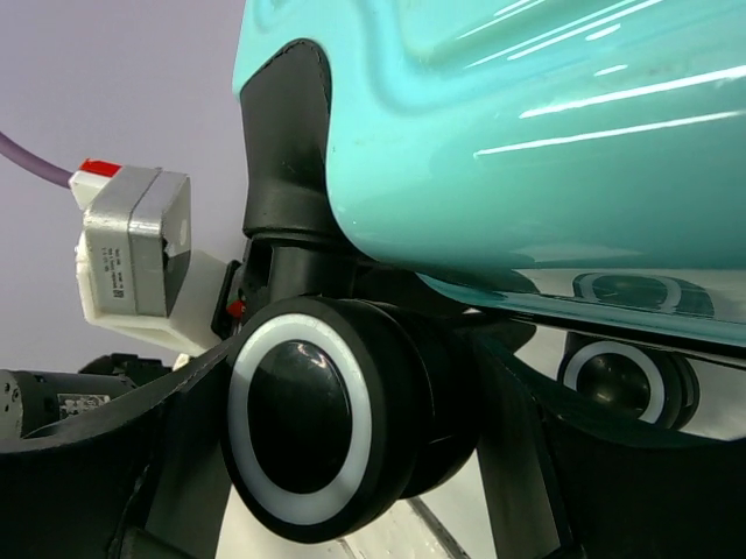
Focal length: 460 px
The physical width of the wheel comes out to 7 cm.
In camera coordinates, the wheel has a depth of 11 cm.
